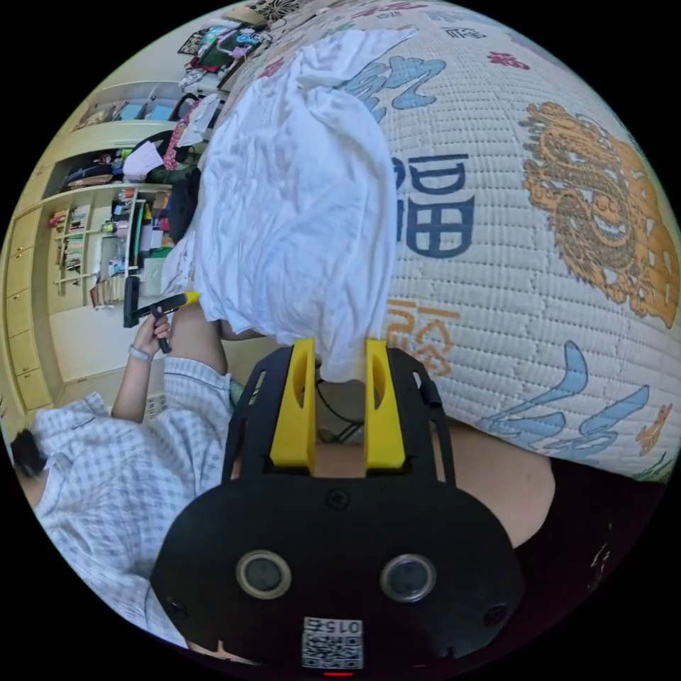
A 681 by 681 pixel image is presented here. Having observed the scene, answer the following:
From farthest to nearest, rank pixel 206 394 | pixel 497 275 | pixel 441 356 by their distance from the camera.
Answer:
pixel 206 394
pixel 441 356
pixel 497 275

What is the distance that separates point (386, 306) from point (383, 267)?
28mm

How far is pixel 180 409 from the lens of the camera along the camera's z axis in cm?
30.8

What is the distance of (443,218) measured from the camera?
0.103 meters

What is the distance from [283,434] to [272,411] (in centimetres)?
1.2

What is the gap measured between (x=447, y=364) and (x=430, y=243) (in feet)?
0.265

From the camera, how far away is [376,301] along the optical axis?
5.60 inches

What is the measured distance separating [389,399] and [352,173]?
168 mm

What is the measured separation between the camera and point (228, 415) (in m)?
0.356

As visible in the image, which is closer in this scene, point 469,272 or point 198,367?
point 469,272

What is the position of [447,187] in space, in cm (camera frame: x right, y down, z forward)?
(6.9, -10.3, 9.5)

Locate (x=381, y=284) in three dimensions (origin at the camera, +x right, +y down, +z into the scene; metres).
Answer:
(0.028, -0.045, 0.138)

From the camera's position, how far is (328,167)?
13.1 cm

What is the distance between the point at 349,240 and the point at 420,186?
0.067 m

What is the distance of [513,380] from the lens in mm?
96

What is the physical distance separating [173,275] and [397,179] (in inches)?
27.31

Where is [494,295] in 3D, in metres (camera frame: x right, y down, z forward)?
(0.089, -0.030, 0.095)

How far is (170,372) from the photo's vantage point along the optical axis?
37.0 centimetres

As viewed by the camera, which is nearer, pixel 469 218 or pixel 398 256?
pixel 469 218

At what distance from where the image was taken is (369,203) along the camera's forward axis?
0.421 feet

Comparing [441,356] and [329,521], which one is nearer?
[329,521]

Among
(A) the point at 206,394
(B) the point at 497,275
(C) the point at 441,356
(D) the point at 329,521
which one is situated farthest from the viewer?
(A) the point at 206,394

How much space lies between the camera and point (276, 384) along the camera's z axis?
0.086 meters
